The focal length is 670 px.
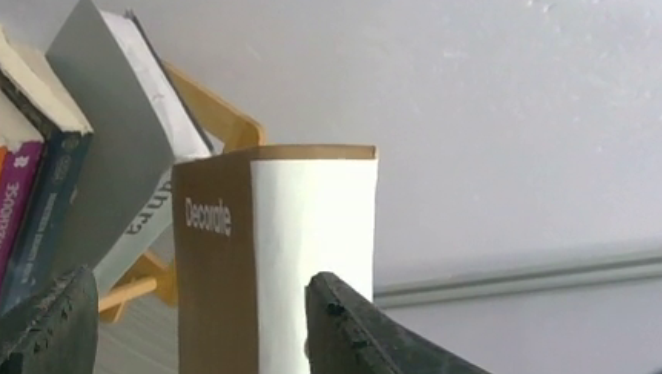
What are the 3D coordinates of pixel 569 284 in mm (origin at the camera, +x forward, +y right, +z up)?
(937, 306, -130)

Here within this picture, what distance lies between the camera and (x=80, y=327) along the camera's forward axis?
0.121 metres

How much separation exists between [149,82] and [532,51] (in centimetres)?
37.4

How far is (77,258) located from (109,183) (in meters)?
0.062

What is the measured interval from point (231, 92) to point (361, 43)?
14.8 centimetres

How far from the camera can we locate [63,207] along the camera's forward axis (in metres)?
0.368

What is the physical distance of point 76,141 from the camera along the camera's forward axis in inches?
13.42

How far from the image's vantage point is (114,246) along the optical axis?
41.4 centimetres

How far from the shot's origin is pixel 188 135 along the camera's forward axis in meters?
0.395

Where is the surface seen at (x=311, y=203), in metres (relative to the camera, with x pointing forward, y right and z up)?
(0.201, -0.007, -0.005)

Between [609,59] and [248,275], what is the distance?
20.92 inches

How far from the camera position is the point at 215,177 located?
0.223 metres

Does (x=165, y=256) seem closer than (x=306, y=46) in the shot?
No

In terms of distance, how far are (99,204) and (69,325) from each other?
1.029ft

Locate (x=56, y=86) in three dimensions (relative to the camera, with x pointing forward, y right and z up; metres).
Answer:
(0.389, -0.169, 0.063)

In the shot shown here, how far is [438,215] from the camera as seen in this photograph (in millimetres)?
860

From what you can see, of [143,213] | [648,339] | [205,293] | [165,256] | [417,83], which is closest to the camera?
[205,293]

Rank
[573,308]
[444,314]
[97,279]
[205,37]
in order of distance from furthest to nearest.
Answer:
[444,314]
[573,308]
[205,37]
[97,279]

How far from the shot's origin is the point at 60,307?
0.110m

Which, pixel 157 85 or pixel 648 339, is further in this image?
pixel 648 339

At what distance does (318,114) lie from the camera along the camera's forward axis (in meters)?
0.715

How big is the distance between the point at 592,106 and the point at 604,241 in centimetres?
26.1

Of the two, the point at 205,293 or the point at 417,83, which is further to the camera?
the point at 417,83
